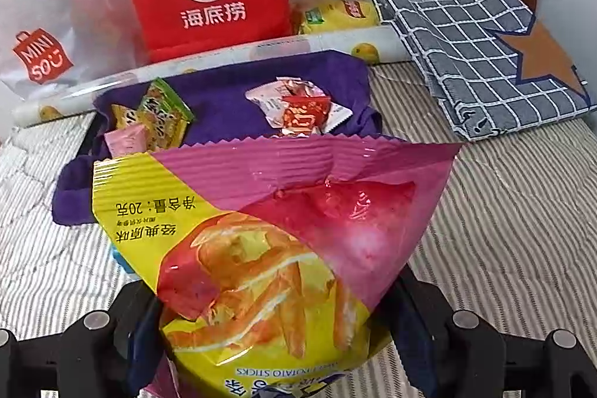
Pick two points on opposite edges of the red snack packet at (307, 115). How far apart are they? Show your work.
True size ≈ 4.9 cm
Endpoints: (282, 115), (328, 115)
Size in pixels = 328 - 282 = 46 px
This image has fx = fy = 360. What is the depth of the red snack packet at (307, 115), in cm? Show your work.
Depth = focal length × true size / size in pixels = 360 × 4.9 / 46 = 38.3 cm
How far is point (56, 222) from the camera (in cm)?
34.2
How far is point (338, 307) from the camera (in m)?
0.073
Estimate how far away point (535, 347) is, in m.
0.061
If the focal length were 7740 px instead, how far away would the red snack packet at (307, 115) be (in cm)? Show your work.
Depth = focal length × true size / size in pixels = 7740 × 4.9 / 46 = 824.5 cm
